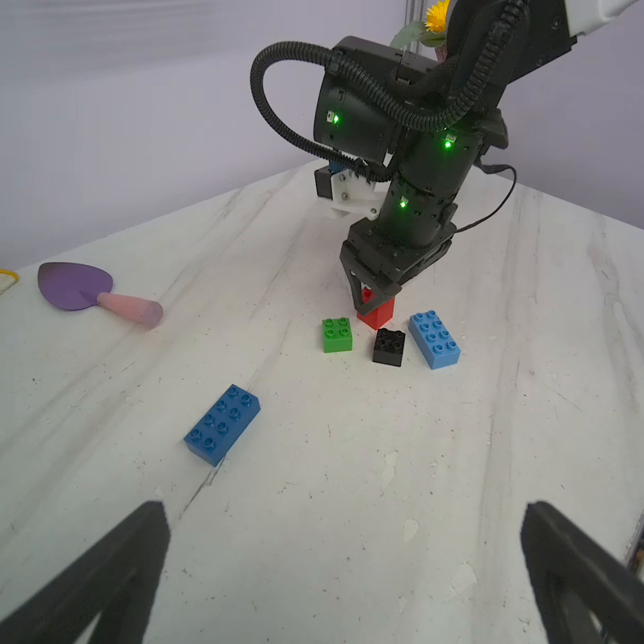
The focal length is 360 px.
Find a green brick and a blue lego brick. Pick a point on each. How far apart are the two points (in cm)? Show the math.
Green brick: pixel (335, 327), depth ≈ 41.8 cm
Blue lego brick: pixel (231, 414), depth ≈ 33.2 cm
Offset across the image ≈ 11.6 cm
Depth offset = 41.8 - 33.2 = 8.6 cm
Total distance = √(offset across the image² + depth offset²) = √(11.6² + 8.6²) = 14.4 cm
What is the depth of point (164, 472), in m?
0.317
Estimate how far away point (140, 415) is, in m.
0.355
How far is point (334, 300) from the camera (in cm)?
47.7
